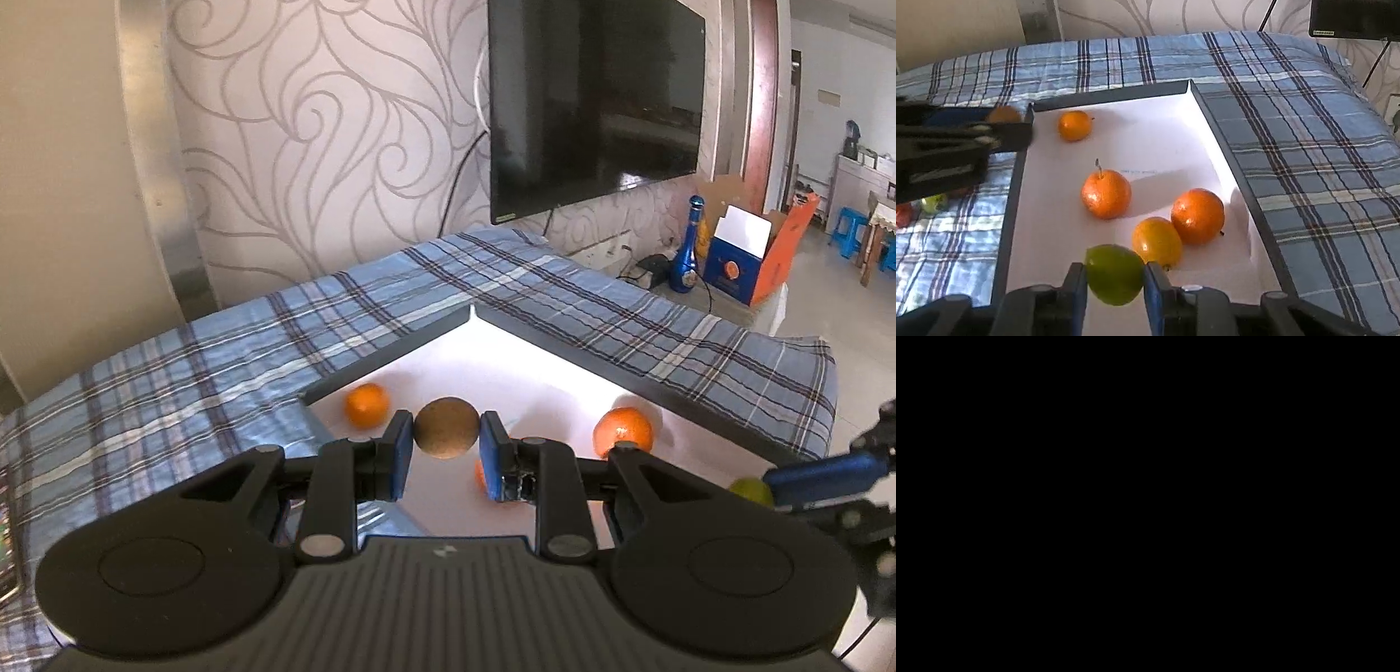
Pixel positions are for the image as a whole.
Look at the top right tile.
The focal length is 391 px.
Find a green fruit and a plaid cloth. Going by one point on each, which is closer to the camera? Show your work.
Green fruit: pixel (1114, 274), depth ≈ 14.3 cm
Plaid cloth: pixel (1316, 168), depth ≈ 33.8 cm
Compare the depths: 14.3 < 33.8
Closer: green fruit
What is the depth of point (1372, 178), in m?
0.320
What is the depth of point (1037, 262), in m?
0.292
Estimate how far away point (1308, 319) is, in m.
0.074
